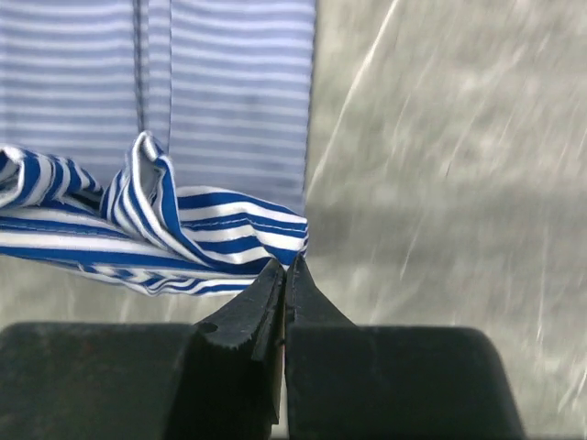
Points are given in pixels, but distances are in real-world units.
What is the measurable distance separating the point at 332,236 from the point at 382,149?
2.48 inches

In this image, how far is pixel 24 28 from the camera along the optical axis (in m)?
0.213

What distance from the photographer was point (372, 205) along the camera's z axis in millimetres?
231

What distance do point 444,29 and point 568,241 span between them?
0.521 feet

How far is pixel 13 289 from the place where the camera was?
240 millimetres

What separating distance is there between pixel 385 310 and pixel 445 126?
12.5 centimetres

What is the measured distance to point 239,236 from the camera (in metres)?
0.147

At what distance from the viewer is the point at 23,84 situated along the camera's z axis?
0.717 ft

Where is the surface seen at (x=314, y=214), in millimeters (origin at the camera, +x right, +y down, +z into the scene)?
(9, -2, 232)

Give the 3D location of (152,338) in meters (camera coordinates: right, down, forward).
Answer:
(-0.014, 0.011, 0.033)

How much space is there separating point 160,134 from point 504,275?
0.242m

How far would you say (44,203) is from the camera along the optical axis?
0.476ft

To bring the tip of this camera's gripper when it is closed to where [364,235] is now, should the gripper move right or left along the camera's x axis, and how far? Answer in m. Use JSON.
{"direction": "right", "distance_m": 0.047}

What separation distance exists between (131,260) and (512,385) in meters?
0.263

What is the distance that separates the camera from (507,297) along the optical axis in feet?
0.792

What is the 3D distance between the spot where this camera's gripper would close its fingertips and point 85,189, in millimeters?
94

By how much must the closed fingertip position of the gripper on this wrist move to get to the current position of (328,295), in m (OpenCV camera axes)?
(0.024, 0.033, 0.092)

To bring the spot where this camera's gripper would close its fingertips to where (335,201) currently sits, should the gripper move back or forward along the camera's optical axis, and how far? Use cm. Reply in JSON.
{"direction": "forward", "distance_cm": 8.1}

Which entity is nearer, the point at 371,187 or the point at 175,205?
the point at 175,205

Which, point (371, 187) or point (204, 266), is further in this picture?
point (371, 187)

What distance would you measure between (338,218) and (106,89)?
0.164 m

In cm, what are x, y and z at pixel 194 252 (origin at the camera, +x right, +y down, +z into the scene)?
(-4.2, 1.4, 14.4)

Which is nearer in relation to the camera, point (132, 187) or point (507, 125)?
point (132, 187)

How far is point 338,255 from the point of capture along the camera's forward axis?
0.776 feet

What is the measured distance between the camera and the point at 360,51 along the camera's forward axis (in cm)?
21.6
